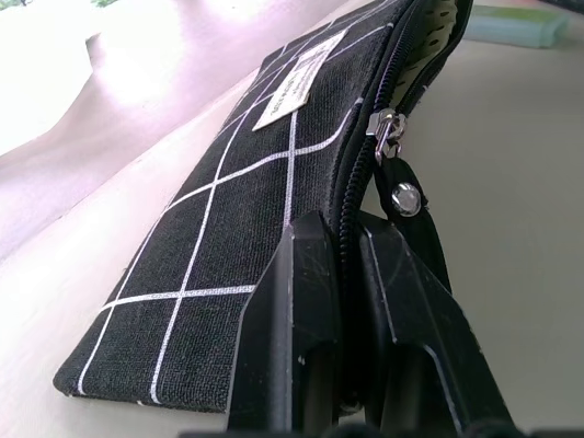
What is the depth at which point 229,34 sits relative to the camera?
351mm

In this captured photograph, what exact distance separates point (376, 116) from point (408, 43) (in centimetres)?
3.5

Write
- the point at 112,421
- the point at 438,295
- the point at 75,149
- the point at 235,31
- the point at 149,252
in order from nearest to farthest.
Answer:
the point at 438,295, the point at 112,421, the point at 149,252, the point at 75,149, the point at 235,31

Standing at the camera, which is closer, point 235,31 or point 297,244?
point 297,244

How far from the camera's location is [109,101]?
11.95 inches

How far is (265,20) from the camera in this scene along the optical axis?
360mm

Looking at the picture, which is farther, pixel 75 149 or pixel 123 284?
pixel 75 149

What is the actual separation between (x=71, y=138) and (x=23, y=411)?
0.603ft

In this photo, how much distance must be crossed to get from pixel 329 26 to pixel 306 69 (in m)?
0.04

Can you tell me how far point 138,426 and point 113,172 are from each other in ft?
0.48

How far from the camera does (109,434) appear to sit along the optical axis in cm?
12.4

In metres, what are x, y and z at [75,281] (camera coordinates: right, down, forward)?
(-0.086, 0.025, 0.172)

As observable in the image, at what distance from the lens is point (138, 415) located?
0.413 feet

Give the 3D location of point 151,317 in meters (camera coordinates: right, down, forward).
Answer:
(-0.043, 0.030, 0.135)

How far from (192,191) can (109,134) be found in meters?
0.13

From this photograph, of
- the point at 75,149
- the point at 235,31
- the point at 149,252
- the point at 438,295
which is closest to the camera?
the point at 438,295

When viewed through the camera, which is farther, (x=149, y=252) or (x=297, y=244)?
(x=149, y=252)

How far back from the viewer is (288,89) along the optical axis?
6.54 inches

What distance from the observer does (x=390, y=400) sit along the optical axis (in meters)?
0.06

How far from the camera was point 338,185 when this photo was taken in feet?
0.33

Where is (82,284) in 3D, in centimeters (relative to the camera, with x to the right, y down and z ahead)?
(-8.2, 2.6, 17.0)

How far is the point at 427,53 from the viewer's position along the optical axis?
0.431 feet
